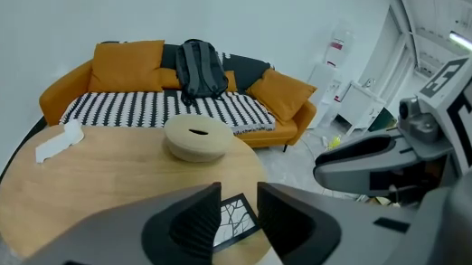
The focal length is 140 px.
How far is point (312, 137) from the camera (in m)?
1.629
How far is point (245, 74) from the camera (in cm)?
120.0
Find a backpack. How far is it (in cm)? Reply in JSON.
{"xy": [200, 68], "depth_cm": 91.3}
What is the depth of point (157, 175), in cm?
34.5
